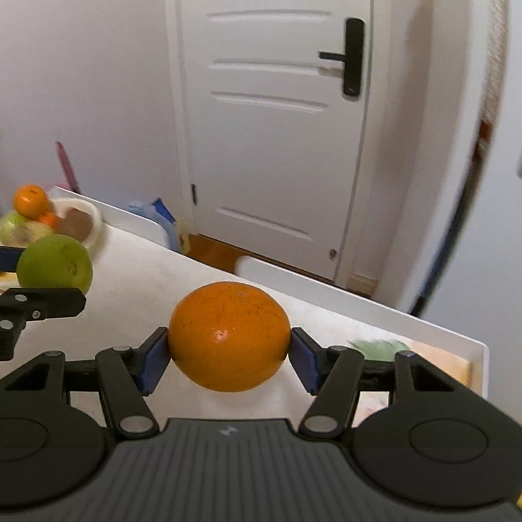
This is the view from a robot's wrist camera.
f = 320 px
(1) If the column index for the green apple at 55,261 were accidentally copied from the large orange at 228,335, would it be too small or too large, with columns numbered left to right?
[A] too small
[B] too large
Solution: [B] too large
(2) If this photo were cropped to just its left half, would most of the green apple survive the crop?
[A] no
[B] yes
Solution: [B] yes
